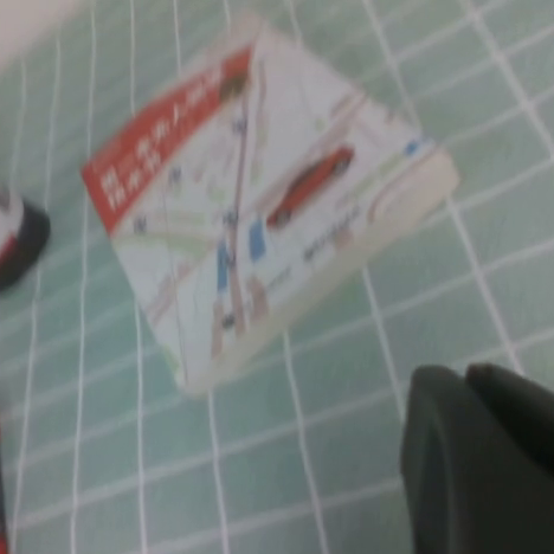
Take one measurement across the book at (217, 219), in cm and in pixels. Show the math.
Physical size ≈ 17.0 cm
Edge pixels: (135, 293), (361, 90)
Size in the image = √((361 - 135)² + (293 - 90)²) = 304 px
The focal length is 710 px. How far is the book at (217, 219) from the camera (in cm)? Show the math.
Distance = focal length · physical size / size in the image = 710 · 17.0 / 304 = 39.7 cm
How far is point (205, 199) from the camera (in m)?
0.424
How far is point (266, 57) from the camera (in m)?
0.452
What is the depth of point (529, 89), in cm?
33.5
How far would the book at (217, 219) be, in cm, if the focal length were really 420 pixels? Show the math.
Distance = focal length · physical size / size in the image = 420 · 17.0 / 304 = 23.5 cm
